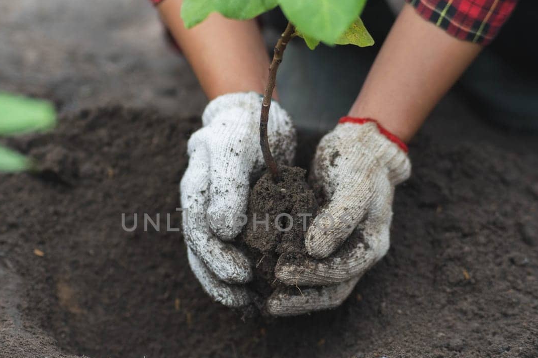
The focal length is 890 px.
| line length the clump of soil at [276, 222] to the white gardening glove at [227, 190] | 4.6 cm |
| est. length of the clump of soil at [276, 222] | 10.0 cm |
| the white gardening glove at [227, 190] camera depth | 68.7 cm |
